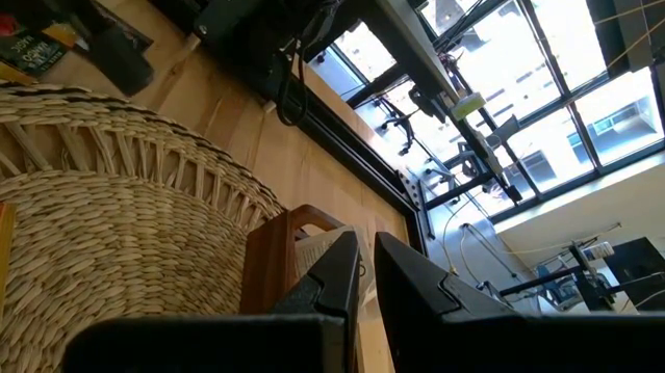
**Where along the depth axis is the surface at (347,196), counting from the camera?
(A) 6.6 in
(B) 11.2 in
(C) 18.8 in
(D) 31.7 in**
(C) 18.8 in

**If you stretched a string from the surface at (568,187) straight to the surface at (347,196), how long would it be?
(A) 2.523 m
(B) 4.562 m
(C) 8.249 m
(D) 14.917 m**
(B) 4.562 m

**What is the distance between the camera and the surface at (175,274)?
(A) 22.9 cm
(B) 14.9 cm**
(A) 22.9 cm

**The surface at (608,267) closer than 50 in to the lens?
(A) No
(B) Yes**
(A) No

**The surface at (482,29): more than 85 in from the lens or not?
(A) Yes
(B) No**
(A) Yes

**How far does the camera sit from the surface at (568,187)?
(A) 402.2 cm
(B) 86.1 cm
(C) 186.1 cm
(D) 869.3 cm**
(A) 402.2 cm

